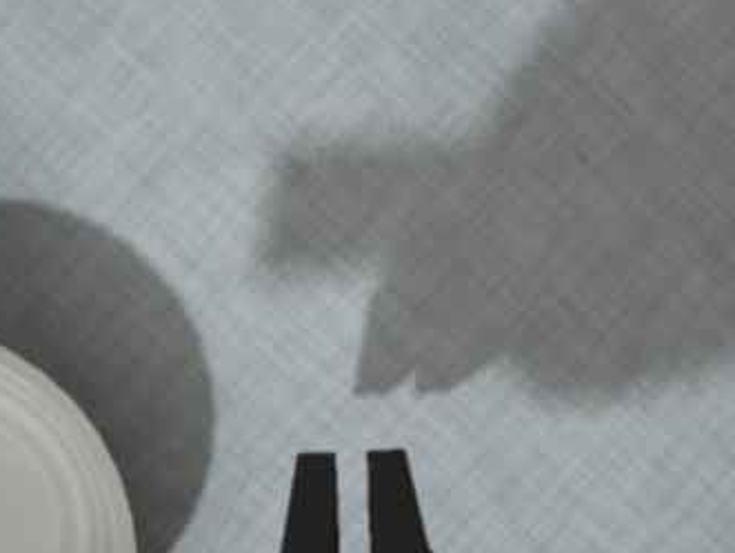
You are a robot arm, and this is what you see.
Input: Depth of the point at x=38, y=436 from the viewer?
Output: Around 17.1 cm
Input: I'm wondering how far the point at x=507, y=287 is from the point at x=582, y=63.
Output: Around 5.1 cm
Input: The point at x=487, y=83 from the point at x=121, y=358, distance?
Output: Around 9.8 cm
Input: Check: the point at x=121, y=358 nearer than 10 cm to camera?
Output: Nope
